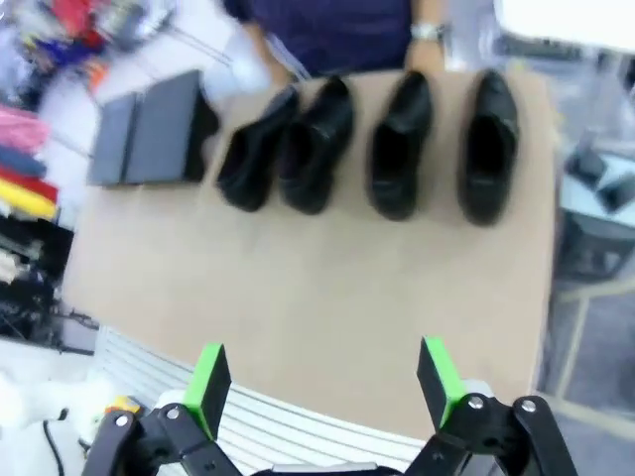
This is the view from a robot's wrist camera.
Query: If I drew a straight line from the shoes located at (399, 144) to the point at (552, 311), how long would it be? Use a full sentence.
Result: A straight line from the shoes located at (399, 144) to the point at (552, 311) would be 1049 millimetres long.
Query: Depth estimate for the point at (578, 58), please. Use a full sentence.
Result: Along the camera's viewing axis, the point at (578, 58) is 1207 millimetres out.
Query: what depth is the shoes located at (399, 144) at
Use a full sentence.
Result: In camera coordinates, the shoes located at (399, 144) have a depth of 489 millimetres.
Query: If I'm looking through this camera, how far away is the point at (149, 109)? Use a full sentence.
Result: The camera's distance to the point at (149, 109) comes out to 756 millimetres.
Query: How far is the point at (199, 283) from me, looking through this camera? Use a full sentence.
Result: Looking through the camera, the point at (199, 283) is about 660 millimetres away.
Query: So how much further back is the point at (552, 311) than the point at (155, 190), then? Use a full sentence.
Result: The depth of the point at (552, 311) minus the depth of the point at (155, 190) comes out to 304 millimetres.
